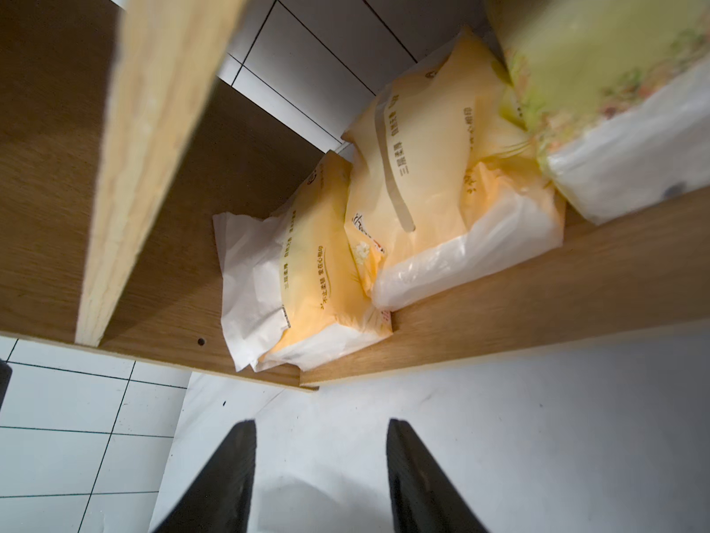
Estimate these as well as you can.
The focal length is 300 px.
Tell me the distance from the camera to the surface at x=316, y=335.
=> 174 mm.
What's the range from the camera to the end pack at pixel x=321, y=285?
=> 167 mm.
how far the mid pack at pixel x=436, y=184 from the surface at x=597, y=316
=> 74 mm.
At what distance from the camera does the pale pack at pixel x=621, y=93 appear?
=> 91 mm.
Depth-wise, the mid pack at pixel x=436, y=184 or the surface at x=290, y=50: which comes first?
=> The mid pack at pixel x=436, y=184.
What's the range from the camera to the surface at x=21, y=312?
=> 140 mm.
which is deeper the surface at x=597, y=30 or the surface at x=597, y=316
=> The surface at x=597, y=316.
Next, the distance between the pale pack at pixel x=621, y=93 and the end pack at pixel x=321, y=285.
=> 131 mm.
